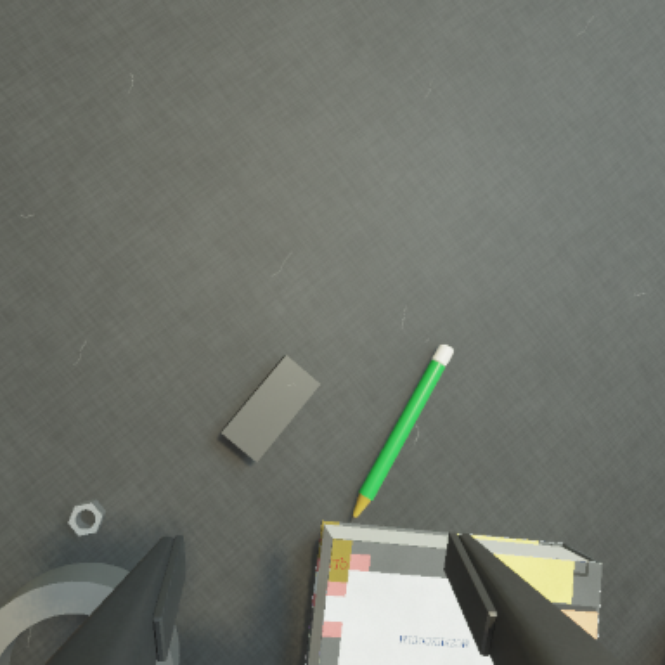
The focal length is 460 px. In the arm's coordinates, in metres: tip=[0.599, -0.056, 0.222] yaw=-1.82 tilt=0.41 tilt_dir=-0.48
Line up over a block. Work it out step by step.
Block: pixel (271, 407)
Where the gripper would land: (266, 446)
Error right in the picture ≈ 0.001 m
Error up in the picture ≈ 0.024 m
Picture right, in the arm's axes = (cos(yaw), sin(yaw)) = (cos(-1.82), sin(-1.82)) = (-0.247, -0.969)
Picture up, in the arm's axes = (-sin(yaw), cos(yaw)) = (0.969, -0.247)
Move = error right × picture right + error up × picture up = 0.001 × (-0.247, -0.969) + 0.024 × (0.969, -0.247) = (0.023, -0.007) m
Goal = tip + move = (0.599, -0.056) + (0.023, -0.007) = (0.622, -0.063) m
Length of the move = √(0.023² + (-0.007)²) = 0.024 m
Lined up before moving (within 0.02 m)? 0.024 ≥ 0.02, so no
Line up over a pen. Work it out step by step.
Pen: pixel (402, 428)
Where the gripper would land: (266, 446)
Error right in the picture ≈ 0.082 m
Error up in the picture ≈ 0.010 m
Picture right, in the arm's axes = (cos(yaw), sin(yaw)) = (cos(-1.82), sin(-1.82)) = (-0.247, -0.969)
Picture up, in the arm's axes = (-sin(yaw), cos(yaw)) = (0.969, -0.247)
Move = error right × picture right + error up × picture up = 0.082 × (-0.247, -0.969) + 0.010 × (0.969, -0.247) = (-0.011, -0.082) m
Goal = tip + move = (0.599, -0.056) + (-0.011, -0.082) = (0.588, -0.138) m
Length of the move = √((-0.011)² + (-0.082)²) = 0.083 m
Lined up before moving (within 0.02 m)? 0.083 ≥ 0.02, so no
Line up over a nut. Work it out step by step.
Nut: pixel (80, 523)
Where the gripper would land: (266, 446)
Error right in the picture ≈ -0.106 m
Error up in the picture ≈ -0.039 m
Picture right, in the arm's axes = (cos(yaw), sin(yaw)) = (cos(-1.82), sin(-1.82)) = (-0.247, -0.969)
Picture up, in the arm's axes = (-sin(yaw), cos(yaw)) = (0.969, -0.247)
Move = error right × picture right + error up × picture up = -0.106 × (-0.247, -0.969) + (-0.039) × (0.969, -0.247) = (-0.012, 0.112) m
Goal = tip + move = (0.599, -0.056) + (-0.012, 0.112) = (0.587, 0.056) m
Length of the move = √((-0.012)² + 0.112²) = 0.113 m
Lined up before moving (within 0.02 m)? 0.113 ≥ 0.02, so no
